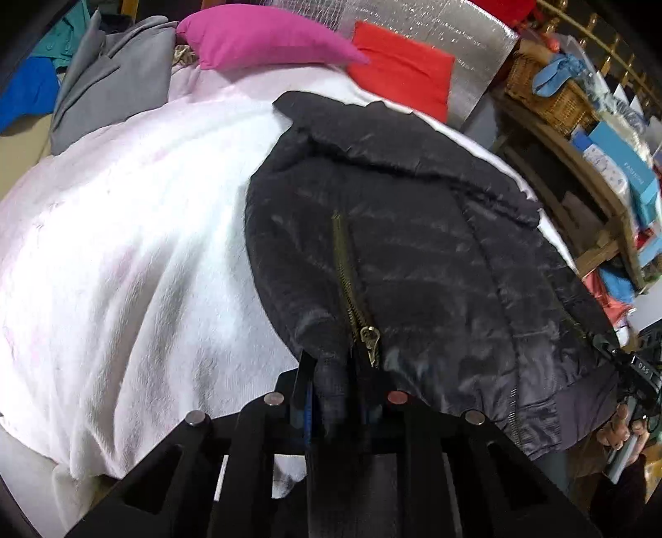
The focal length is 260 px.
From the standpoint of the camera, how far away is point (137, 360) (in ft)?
0.350

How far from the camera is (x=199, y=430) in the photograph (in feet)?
0.184

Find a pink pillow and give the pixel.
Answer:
(265,41)

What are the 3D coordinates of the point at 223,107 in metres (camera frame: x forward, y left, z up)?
(0.330, 0.175, 0.269)

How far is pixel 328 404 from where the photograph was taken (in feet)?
0.268

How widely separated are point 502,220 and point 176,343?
0.411m

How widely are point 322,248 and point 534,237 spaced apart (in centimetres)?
38.9

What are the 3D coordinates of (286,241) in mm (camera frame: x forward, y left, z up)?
(147, 26, 16)

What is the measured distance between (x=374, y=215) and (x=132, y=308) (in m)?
0.189

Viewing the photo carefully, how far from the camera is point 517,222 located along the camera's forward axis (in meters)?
0.327

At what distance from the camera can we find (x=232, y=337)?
134 mm

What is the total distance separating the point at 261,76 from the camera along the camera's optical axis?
1.241 ft

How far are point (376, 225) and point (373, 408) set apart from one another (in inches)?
5.88

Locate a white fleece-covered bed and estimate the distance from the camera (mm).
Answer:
(124, 257), 137 mm

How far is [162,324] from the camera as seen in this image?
0.405ft

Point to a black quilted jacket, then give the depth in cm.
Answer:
(418, 249), 19.3 cm

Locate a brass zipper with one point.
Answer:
(352, 290)

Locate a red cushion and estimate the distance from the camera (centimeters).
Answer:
[397,79], 61.3 centimeters

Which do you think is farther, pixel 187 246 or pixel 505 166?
pixel 505 166

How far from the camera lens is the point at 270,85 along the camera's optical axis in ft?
1.265

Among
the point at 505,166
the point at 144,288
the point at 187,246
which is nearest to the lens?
the point at 144,288

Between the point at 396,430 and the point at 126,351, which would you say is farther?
the point at 126,351
